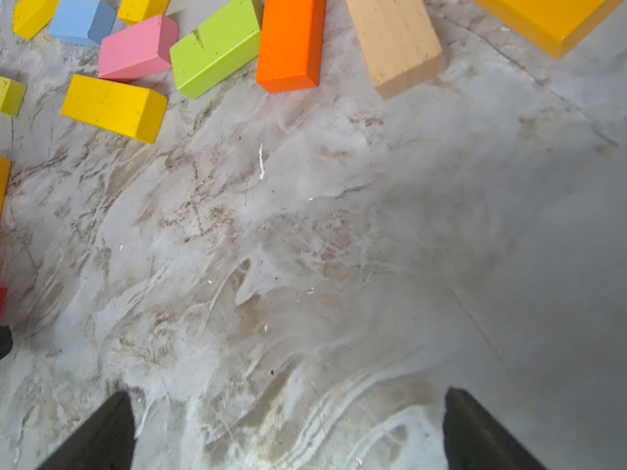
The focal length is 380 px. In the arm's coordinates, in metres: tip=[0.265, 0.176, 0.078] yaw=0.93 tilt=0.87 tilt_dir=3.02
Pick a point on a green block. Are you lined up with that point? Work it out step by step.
Green block: pixel (221, 46)
Where the gripper would land if lowered straight down: (375, 373)
Offset right in the image ≈ -0.072 m
Offset up in the image ≈ 0.151 m
Image right, in the arm's axes = (cos(yaw), sin(yaw)) = (cos(0.93), sin(0.93)) = (0.598, 0.802)
Image up, in the arm's axes = (-sin(yaw), cos(yaw)) = (-0.802, 0.598)
Move = offset right × image right + offset up × image up = -0.072 × (0.598, 0.802) + 0.151 × (-0.802, 0.598) = (-0.164, 0.033) m
Target = tip + move = (0.265, 0.176) + (-0.164, 0.033) = (0.101, 0.209) m
Distance to move = √((-0.164)² + 0.033²) = 0.167 m
Lined up (within 0.02 m)? 0.167 ≥ 0.02, so no
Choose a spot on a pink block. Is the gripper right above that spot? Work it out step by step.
Pink block: pixel (136, 50)
Where the gripper would land if lowered straight down: (375, 373)
Offset right in the image ≈ -0.141 m
Offset up in the image ≈ 0.171 m
Image right, in the arm's axes = (cos(yaw), sin(yaw)) = (cos(0.93), sin(0.93)) = (0.598, 0.802)
Image up, in the arm's axes = (-sin(yaw), cos(yaw)) = (-0.802, 0.598)
Move = offset right × image right + offset up × image up = -0.141 × (0.598, 0.802) + 0.171 × (-0.802, 0.598) = (-0.221, -0.011) m
Target = tip + move = (0.265, 0.176) + (-0.221, -0.011) = (0.044, 0.165) m
Distance to move = √((-0.221)² + (-0.011)²) = 0.221 m
Lined up (within 0.02 m)? 0.221 ≥ 0.02, so no
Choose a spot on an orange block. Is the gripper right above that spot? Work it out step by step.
Orange block: pixel (293, 24)
Where the gripper would land if lowered straight down: (375, 373)
Offset right in the image ≈ -0.028 m
Offset up in the image ≈ 0.148 m
Image right, in the arm's axes = (cos(yaw), sin(yaw)) = (cos(0.93), sin(0.93)) = (0.598, 0.802)
Image up, in the arm's axes = (-sin(yaw), cos(yaw)) = (-0.802, 0.598)
Move = offset right × image right + offset up × image up = -0.028 × (0.598, 0.802) + 0.148 × (-0.802, 0.598) = (-0.135, 0.066) m
Target = tip + move = (0.265, 0.176) + (-0.135, 0.066) = (0.130, 0.242) m
Distance to move = √((-0.135)² + 0.066²) = 0.150 m
Lined up (within 0.02 m)? 0.150 ≥ 0.02, so no
